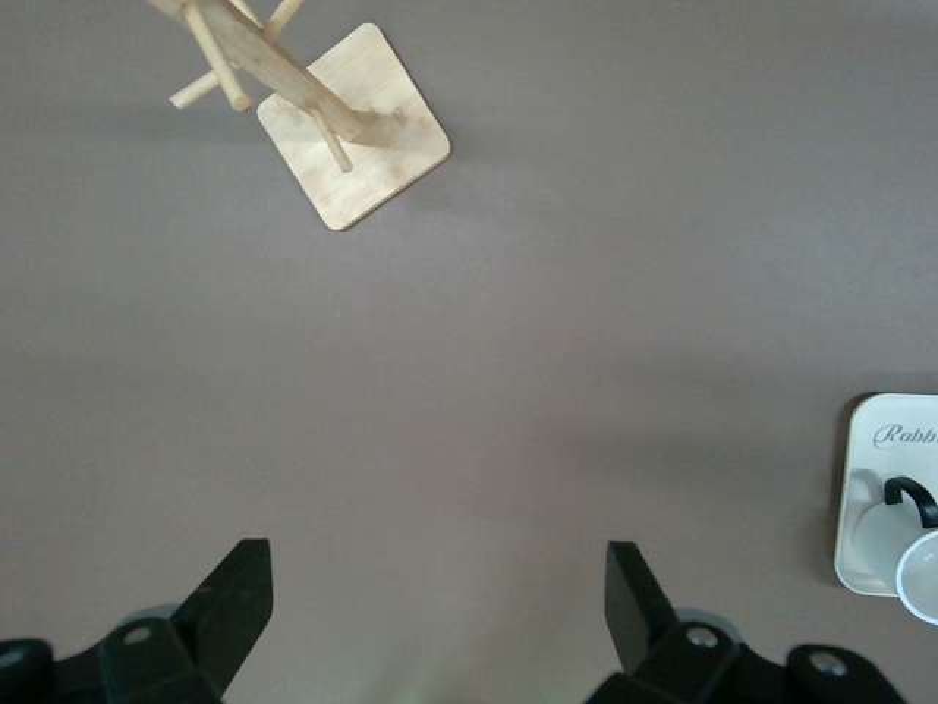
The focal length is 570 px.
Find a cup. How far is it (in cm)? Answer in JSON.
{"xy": [897, 536], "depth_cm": 54.4}
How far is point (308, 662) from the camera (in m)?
0.708
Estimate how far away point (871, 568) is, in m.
0.587
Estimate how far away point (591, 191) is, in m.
0.595
